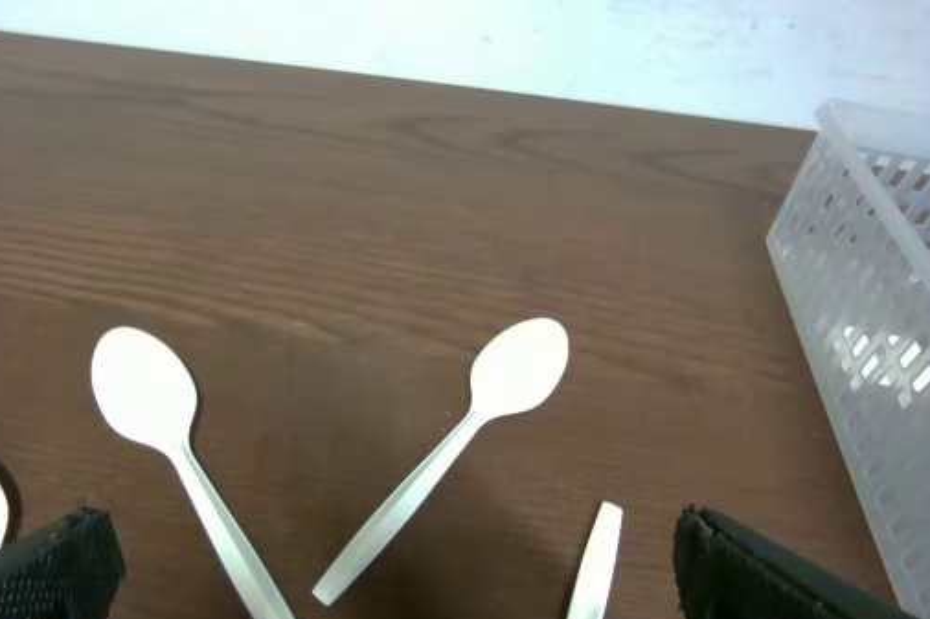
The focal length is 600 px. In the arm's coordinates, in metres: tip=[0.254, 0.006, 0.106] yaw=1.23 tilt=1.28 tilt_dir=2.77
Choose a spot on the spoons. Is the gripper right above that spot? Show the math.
Spoons: at (521, 364)
Going straight down, the gripper lands: below the picture
Gap right in the picture ≈ 0.071 m
Gap up in the picture ≈ 0.146 m
Picture right, in the arm's axes = (cos(yaw), sin(yaw)) = (cos(1.23), sin(1.23)) = (0.334, 0.942)
Picture up, in the arm's axes = (-sin(yaw), cos(yaw)) = (-0.942, 0.334)
Move = gap right * picture right + gap up * picture up = 0.071 * (0.334, 0.942) + 0.146 * (-0.942, 0.334) = (-0.114, 0.116) m
Goal = tip + move = (0.254, 0.006) + (-0.114, 0.116) = (0.140, 0.122) m
Length of the move = sqrt((-0.114)^2 + 0.116^2) = 0.163 m
Lined up (within 0.02 m)? 0.163 >= 0.02, so no
